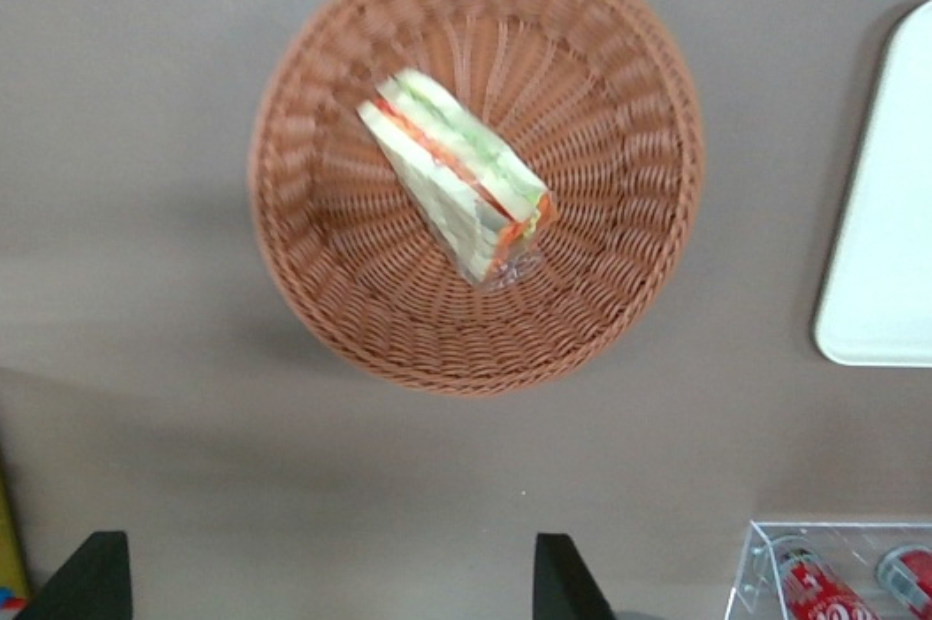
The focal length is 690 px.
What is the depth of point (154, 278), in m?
0.52
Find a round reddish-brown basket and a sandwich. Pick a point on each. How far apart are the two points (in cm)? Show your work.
Round reddish-brown basket: at (538, 39), depth ≈ 44.9 cm
Sandwich: at (487, 207), depth ≈ 37.9 cm
Gap across the image ≈ 13.0 cm
Depth gap = 44.9 − 37.9 = 7.0 cm
Total distance = √(gap across the image² + depth gap²) = √(13.0² + 7.0²) = 14.8 cm
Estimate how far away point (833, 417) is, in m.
0.56
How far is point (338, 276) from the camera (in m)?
0.50
